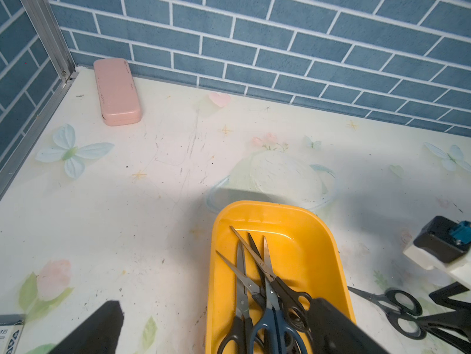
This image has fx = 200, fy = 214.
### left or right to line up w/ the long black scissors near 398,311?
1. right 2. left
1. right

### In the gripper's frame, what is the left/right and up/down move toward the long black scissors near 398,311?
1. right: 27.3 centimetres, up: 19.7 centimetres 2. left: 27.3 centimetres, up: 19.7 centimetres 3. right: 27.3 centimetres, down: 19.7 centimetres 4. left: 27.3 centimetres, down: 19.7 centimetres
3. right: 27.3 centimetres, down: 19.7 centimetres

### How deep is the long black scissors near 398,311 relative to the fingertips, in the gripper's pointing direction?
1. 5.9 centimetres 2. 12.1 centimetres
2. 12.1 centimetres

